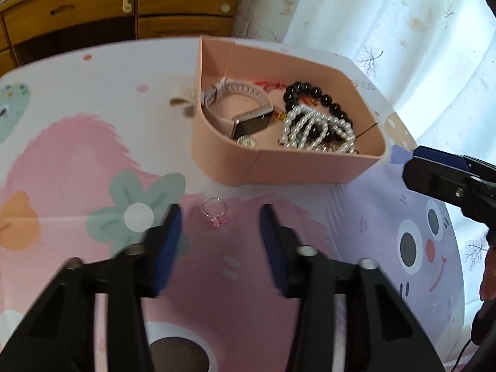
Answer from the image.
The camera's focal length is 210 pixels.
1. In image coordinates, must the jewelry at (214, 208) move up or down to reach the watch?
up
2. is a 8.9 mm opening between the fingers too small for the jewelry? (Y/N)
Y.
